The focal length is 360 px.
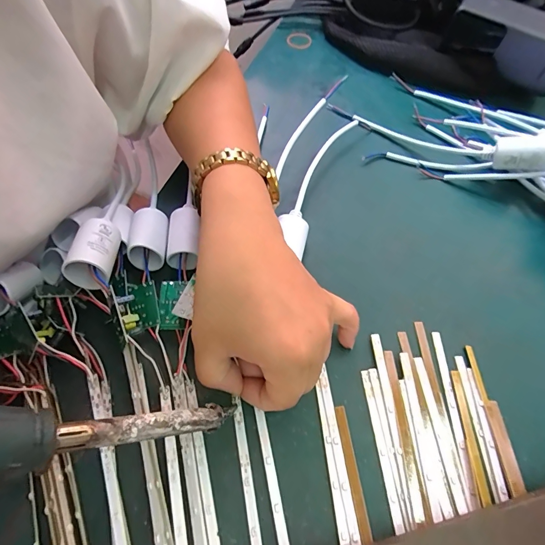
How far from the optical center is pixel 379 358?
10.23 inches

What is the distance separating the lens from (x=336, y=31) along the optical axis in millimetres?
453

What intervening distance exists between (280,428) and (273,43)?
1.457 ft

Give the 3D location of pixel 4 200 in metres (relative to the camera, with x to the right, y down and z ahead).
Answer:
(-0.148, -0.040, 0.200)

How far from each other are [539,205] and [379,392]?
0.247 metres

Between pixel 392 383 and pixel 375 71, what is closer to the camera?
pixel 392 383

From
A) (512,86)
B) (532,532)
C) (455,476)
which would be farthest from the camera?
(512,86)

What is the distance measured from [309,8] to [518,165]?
0.336 m

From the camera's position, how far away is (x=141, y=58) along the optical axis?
0.847ft

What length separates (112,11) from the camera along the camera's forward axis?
22.1cm

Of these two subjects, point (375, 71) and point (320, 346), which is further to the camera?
point (375, 71)

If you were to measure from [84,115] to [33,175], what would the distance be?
0.050 m

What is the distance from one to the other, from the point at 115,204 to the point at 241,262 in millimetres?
154

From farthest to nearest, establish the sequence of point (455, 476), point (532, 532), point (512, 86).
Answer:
1. point (512, 86)
2. point (455, 476)
3. point (532, 532)

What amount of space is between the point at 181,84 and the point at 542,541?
1.216ft

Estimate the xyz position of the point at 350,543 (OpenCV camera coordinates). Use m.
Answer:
(0.044, 0.155, 0.207)

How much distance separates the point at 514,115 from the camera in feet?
1.240

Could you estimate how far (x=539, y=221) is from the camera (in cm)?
33.4

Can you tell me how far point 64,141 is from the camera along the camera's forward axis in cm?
22.6

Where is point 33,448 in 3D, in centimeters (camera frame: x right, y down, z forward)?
(-9.9, 7.3, 15.1)

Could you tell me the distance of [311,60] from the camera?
1.457ft

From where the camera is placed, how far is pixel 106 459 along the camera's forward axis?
203 mm

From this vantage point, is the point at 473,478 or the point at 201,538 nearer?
the point at 201,538
